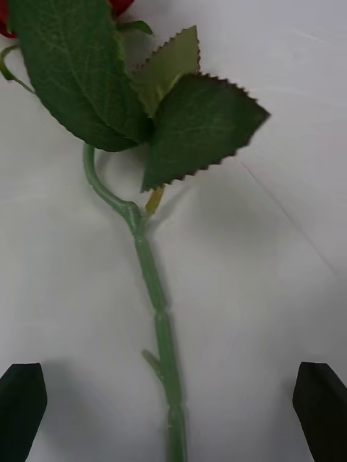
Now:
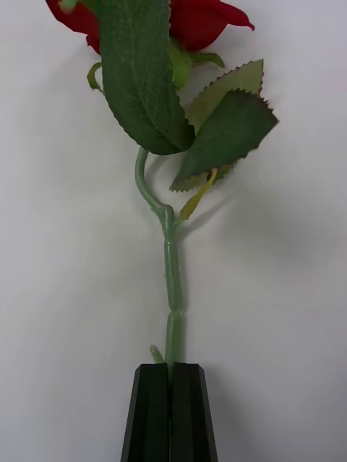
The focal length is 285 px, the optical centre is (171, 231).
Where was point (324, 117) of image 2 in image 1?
[121, 307]
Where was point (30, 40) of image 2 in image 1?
out of view
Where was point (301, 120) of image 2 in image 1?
[95, 310]
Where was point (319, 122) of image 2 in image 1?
[115, 314]
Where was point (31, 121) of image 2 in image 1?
out of view
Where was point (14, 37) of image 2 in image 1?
out of view
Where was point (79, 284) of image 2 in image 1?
out of view
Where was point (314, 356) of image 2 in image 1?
out of view
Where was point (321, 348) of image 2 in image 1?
out of view
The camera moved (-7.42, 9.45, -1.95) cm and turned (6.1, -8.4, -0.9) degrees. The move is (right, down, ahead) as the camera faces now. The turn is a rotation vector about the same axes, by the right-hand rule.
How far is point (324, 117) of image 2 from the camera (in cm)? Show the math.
Match in image 1: (121, 307)
Lens distortion: small
Corrected for the turn = (121, 307) rotated by (-6.1, 8.4, 0.9) degrees = (161, 339)
Disparity in y = 339 - 117 = 222 px
Pixels from centre = 339 - 231 = 108 px
Depth = (focal length * move down - pixels from centre * move ahead) / disparity = (285 * 9.45 - 108 * (-1.95)) / 222 = (2693.25 - (-210.6)) / 222 = 2903.85 / 222 = 13.1 cm
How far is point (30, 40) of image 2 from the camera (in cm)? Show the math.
Match in image 1: out of view, so can't triangulate
Depth by eye: about 17.1 cm
